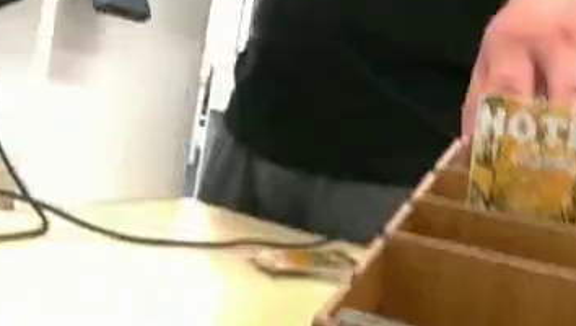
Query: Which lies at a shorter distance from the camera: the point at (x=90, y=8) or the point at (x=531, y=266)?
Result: point at (x=531, y=266)
